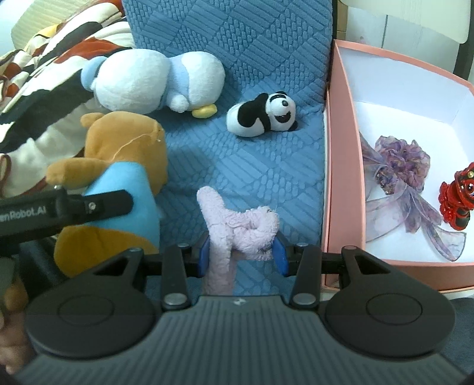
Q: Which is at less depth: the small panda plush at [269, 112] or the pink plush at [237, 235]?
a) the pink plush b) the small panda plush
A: a
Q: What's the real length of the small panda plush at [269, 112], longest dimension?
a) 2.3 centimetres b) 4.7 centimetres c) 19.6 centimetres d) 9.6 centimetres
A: d
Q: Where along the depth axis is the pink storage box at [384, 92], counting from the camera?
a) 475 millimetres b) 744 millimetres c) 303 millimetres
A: c
